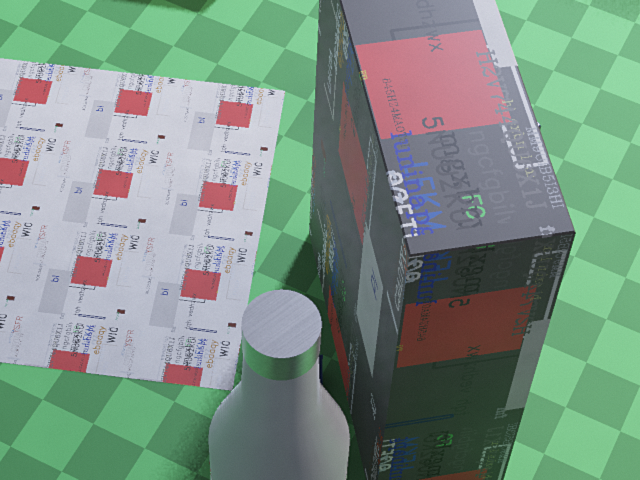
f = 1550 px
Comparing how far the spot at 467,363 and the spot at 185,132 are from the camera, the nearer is the spot at 467,363.
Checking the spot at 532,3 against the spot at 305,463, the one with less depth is the spot at 305,463.
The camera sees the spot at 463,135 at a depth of 25 inches.
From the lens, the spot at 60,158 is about 36 inches away.
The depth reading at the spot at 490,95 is 25 inches.
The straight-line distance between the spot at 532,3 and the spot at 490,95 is 14 inches.
